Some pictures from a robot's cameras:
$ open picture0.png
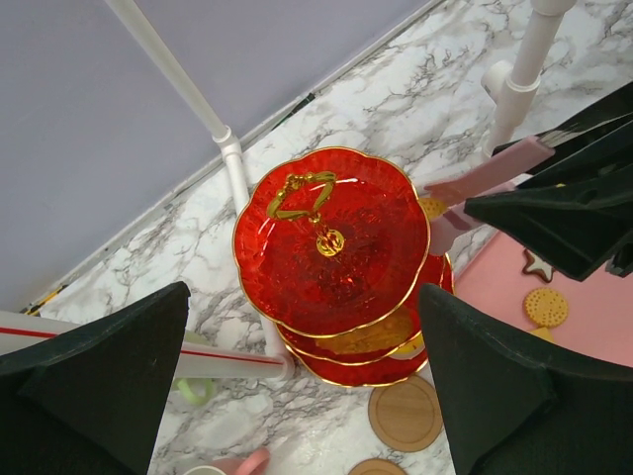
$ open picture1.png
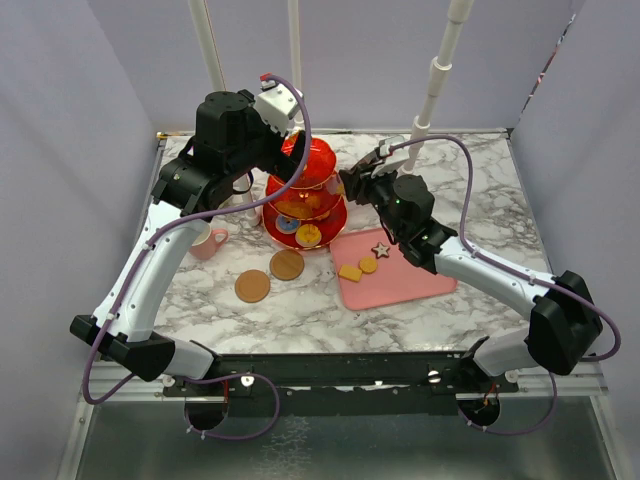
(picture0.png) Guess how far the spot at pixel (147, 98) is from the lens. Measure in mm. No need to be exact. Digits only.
523
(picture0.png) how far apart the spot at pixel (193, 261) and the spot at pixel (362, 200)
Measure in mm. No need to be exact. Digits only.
377
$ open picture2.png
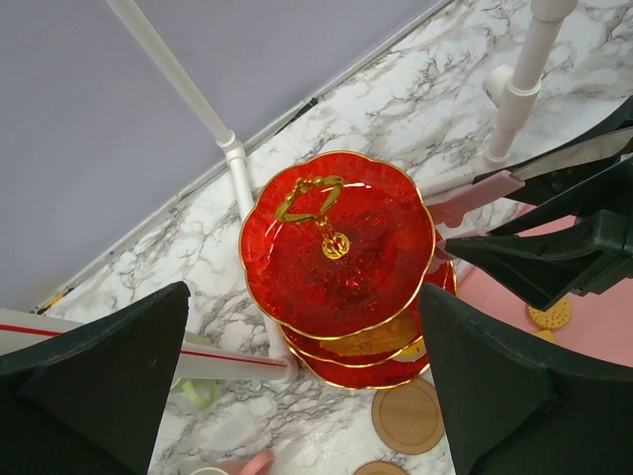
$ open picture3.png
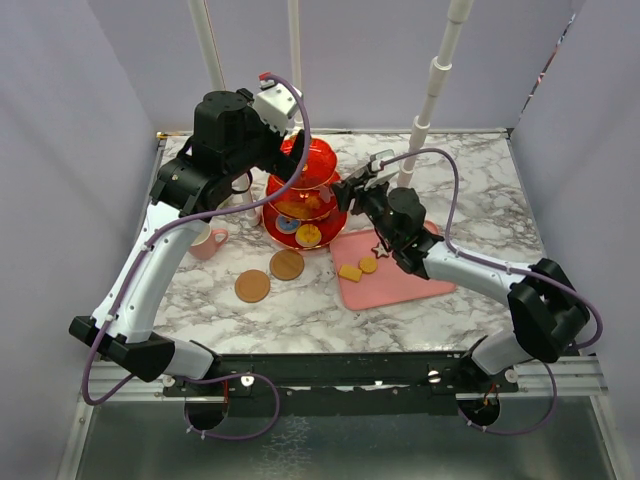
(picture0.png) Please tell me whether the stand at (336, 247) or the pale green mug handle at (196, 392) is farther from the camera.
pale green mug handle
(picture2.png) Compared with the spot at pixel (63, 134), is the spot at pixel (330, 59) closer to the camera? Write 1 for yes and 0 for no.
0
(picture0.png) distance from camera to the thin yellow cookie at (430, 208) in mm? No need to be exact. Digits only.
306
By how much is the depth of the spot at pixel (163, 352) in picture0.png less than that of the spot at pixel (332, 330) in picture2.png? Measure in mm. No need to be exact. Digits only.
167
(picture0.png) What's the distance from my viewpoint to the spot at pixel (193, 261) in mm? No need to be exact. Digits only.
617
